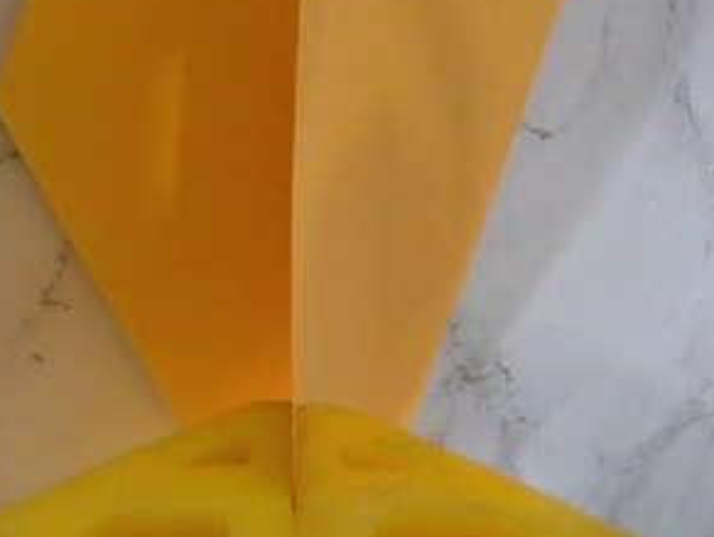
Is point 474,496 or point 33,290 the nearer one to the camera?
point 474,496

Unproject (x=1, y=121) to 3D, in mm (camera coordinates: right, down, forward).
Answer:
(-33, -13, 85)

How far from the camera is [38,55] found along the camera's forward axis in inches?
3.29

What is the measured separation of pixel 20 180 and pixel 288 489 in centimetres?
4.0

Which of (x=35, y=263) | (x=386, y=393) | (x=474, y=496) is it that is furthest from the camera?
(x=386, y=393)

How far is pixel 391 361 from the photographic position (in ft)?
0.542

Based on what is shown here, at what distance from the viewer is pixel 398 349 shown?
0.166 m

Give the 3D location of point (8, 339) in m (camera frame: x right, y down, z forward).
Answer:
(-0.036, 0.007, 0.098)

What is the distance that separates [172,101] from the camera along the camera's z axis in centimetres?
9.2

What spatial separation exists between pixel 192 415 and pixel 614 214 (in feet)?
0.420

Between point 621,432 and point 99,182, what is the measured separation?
0.247 metres

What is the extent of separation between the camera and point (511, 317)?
0.200 m

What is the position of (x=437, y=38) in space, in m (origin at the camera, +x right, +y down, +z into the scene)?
(0.011, -0.032, 0.133)

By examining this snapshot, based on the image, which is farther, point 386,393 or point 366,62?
point 386,393

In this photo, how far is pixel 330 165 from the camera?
0.129m

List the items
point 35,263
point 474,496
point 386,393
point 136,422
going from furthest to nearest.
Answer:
point 386,393 → point 136,422 → point 35,263 → point 474,496

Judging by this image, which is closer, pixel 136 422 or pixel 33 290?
pixel 33 290

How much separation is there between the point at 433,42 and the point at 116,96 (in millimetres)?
58

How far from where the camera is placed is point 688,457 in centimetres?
41.1

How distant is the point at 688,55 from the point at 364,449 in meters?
0.159

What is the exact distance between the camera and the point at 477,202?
6.48 inches

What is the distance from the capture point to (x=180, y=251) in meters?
0.102

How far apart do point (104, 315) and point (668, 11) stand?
0.137 m
